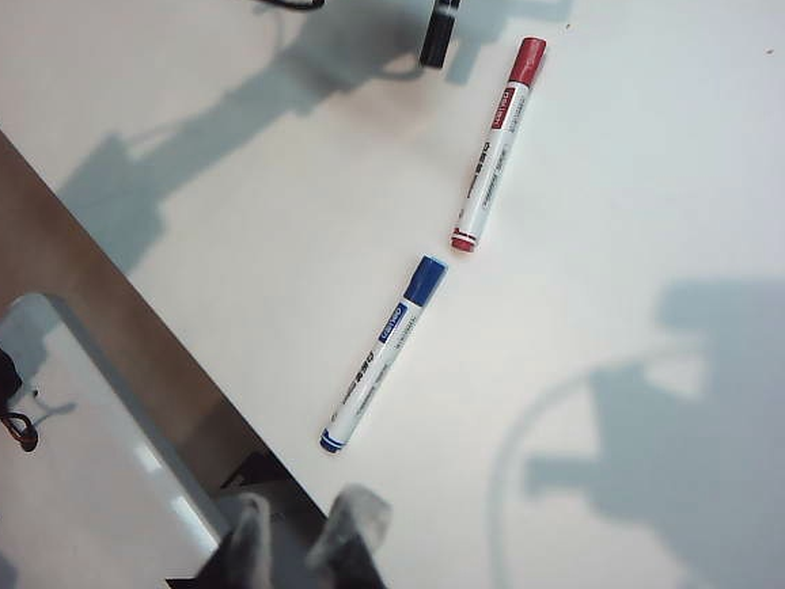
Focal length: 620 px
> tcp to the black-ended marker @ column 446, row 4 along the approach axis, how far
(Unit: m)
0.339m
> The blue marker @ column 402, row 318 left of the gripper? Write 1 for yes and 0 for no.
0
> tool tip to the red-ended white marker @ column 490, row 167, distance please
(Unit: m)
0.332m
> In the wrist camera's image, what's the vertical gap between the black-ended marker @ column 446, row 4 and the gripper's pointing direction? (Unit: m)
up 0.018m
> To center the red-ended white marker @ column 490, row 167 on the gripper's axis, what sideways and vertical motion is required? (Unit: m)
right 0.088m, then down 0.075m
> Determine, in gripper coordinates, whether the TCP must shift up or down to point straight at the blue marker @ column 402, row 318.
down
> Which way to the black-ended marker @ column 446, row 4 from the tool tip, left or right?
right
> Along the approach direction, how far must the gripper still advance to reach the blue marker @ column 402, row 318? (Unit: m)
0.262m
